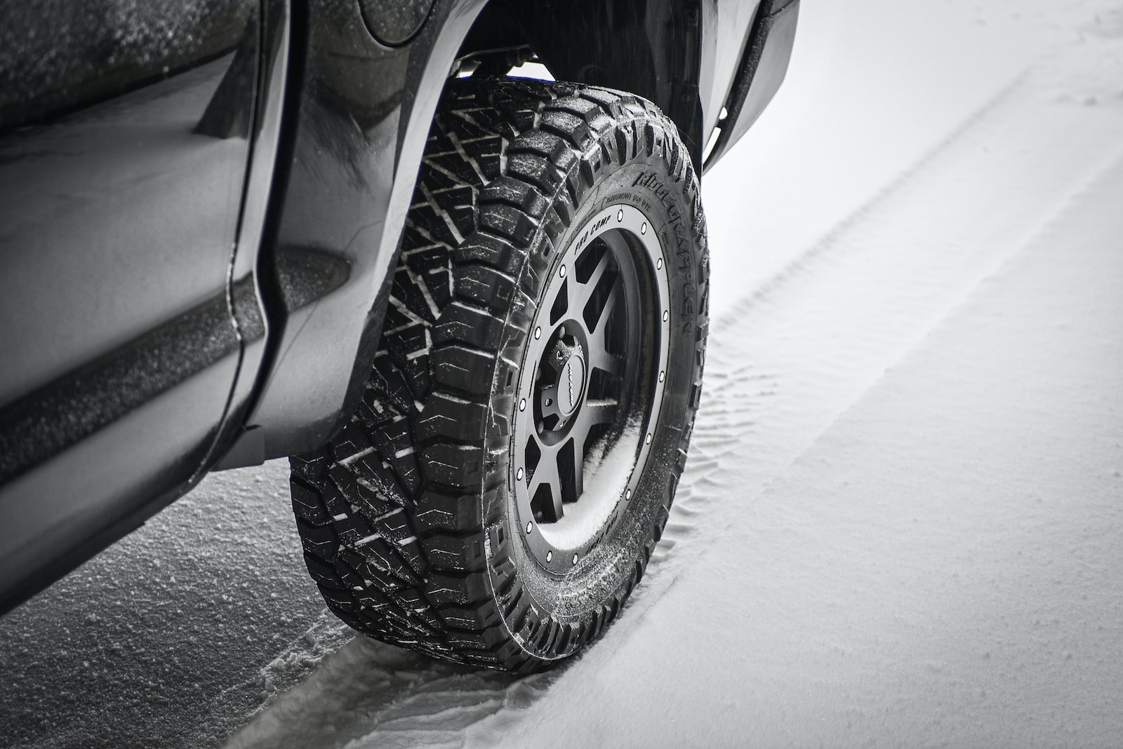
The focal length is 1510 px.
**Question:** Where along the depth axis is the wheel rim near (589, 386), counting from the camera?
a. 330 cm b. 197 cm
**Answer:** b. 197 cm

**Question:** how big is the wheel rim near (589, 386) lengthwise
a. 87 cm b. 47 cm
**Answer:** b. 47 cm

